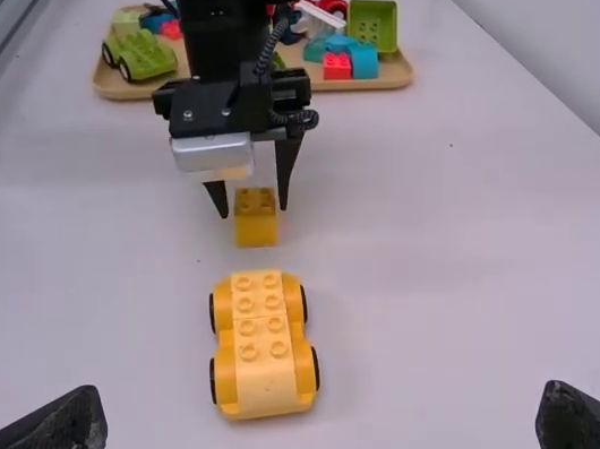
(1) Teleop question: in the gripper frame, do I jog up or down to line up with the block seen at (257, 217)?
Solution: Down.
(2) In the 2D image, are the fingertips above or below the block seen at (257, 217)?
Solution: Below.
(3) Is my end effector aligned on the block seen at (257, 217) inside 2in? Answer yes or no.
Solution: No.
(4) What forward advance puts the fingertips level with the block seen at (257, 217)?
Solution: 24.4cm.
